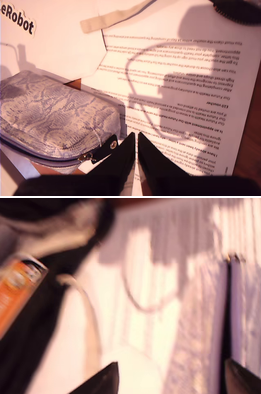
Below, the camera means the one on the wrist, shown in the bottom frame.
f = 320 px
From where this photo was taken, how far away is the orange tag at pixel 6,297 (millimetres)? It's 377 millimetres away.
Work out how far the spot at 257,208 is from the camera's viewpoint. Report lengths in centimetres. Somewhere near 30.0 centimetres.
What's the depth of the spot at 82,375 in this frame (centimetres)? 30.6 centimetres.
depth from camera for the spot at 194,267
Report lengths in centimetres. 30.4 centimetres from the camera.
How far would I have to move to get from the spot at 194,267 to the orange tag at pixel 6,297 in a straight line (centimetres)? Roughly 21.6 centimetres in a straight line.
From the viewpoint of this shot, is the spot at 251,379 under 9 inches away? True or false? true
